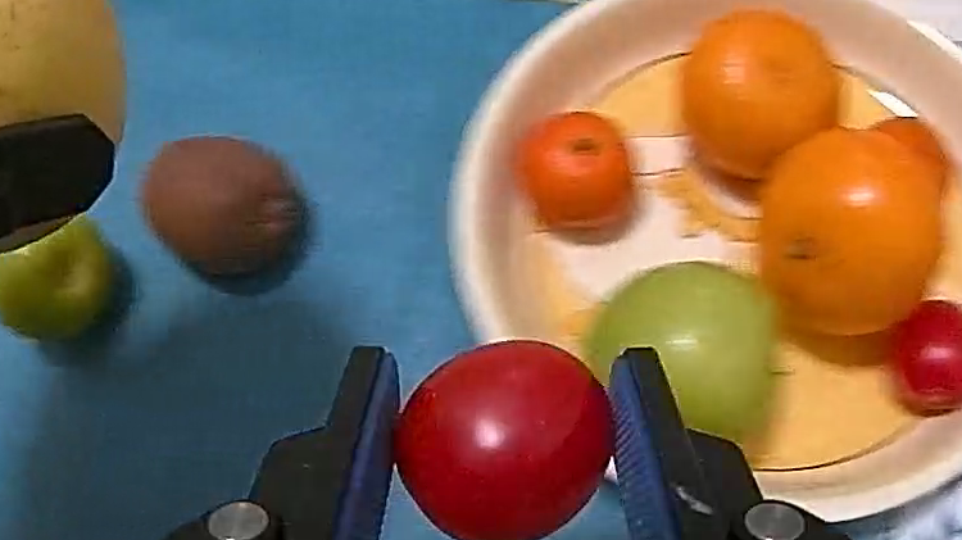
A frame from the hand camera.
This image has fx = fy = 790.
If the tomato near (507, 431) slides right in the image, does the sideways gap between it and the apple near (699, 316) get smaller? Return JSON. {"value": "yes"}
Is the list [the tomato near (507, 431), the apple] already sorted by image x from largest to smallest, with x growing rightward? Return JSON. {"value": "no"}
